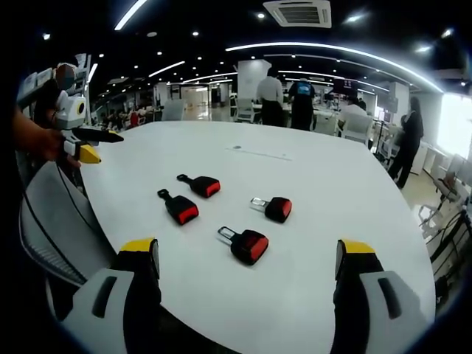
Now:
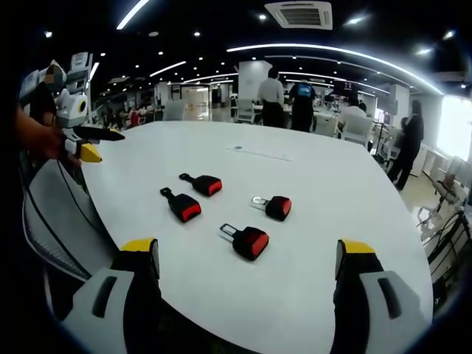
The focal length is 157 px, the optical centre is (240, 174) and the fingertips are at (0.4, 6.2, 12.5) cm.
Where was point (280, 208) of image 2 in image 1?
[280, 209]
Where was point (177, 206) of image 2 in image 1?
[174, 208]
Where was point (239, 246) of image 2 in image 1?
[237, 250]
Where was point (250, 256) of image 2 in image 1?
[249, 260]
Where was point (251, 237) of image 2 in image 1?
[249, 241]
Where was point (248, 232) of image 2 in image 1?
[246, 235]
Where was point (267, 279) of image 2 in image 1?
[266, 283]
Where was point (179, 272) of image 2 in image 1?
[178, 274]
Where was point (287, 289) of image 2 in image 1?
[286, 293]
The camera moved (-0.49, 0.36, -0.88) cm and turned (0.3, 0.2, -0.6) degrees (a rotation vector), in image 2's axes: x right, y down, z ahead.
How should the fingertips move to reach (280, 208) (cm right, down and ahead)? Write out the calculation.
In image 1: (280, 209)
Lens distortion: small
Without the rotation = (280, 209) rotated by (-0.3, -0.2, 0.6) degrees = (279, 210)
Parallax in y = 210 - 208 = 2 px, too small to triangulate
Estimated depth ≈ 32.3 cm
Right of the camera ≈ 8.6 cm
Down from the camera ≈ 7.3 cm
Offset = (right, down, depth) - fingertips = (8.6, 7.3, 32.3) - (0.4, 6.2, 12.5) = (8.2, 1.1, 19.8) cm
Would the fingertips close on that exact spot? no
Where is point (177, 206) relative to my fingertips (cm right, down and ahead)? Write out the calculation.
In image 1: (174, 208)
Lens distortion: small
Without the rotation = (174, 208) rotated by (-0.3, -0.2, 0.6) degrees = (173, 208)
Parallax in x = 173 - 177 = -4 px, too small to triangulate
Estimated depth ≈ 31.8 cm
Right of the camera ≈ -13.9 cm
Down from the camera ≈ 6.9 cm
Offset = (right, down, depth) - fingertips = (-13.9, 6.9, 31.8) - (0.4, 6.2, 12.5) = (-14.3, 0.7, 19.3) cm
Would the fingertips close on that exact spot? no
